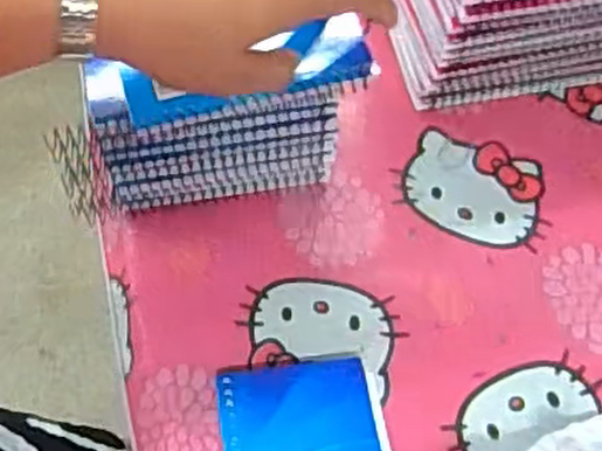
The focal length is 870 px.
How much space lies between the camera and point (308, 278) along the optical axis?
0.513 meters

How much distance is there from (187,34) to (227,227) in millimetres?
167

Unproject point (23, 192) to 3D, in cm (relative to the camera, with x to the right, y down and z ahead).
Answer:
(-42.8, -5.1, 129.0)

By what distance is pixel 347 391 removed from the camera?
0.479 m

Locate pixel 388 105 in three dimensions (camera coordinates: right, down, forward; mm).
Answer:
(55, -78, 568)

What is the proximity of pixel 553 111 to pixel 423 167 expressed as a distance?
0.097 metres

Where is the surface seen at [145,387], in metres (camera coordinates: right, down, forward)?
(-0.089, 0.091, 0.486)

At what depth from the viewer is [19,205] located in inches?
50.65

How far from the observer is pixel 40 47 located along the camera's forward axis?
1.218ft

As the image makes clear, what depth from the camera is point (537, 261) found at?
53.2 cm

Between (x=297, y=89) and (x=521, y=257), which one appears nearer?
(x=297, y=89)

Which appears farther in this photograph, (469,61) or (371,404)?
(469,61)

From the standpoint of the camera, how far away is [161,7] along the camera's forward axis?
0.372 m

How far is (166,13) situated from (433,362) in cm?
24.9

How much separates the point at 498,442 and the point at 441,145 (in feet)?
0.604

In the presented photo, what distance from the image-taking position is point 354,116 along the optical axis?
1.833 ft

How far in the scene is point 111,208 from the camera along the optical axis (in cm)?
50.3

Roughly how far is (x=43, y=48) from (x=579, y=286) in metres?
0.332

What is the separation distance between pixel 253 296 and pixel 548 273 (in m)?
0.172

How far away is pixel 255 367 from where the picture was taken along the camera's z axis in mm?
485
